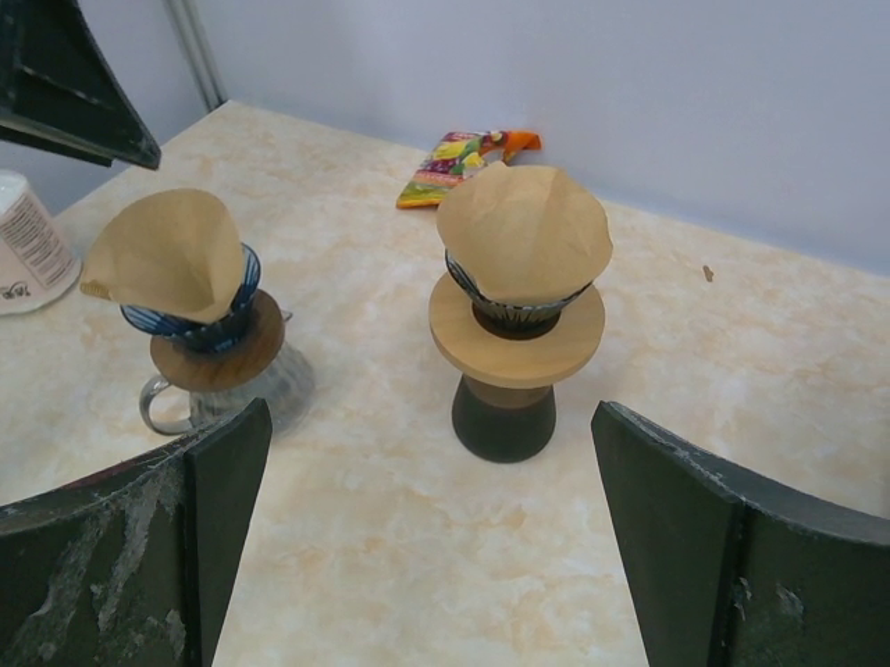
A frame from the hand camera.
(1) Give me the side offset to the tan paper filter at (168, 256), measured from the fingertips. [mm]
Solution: left: 179 mm
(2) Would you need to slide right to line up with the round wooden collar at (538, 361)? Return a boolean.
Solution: true
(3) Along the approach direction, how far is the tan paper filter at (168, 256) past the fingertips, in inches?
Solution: ~7.6 in
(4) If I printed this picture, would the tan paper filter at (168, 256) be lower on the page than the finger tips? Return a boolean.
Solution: false
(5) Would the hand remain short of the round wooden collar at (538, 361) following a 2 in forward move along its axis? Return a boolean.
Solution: true
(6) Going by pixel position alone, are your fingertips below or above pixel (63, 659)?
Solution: above
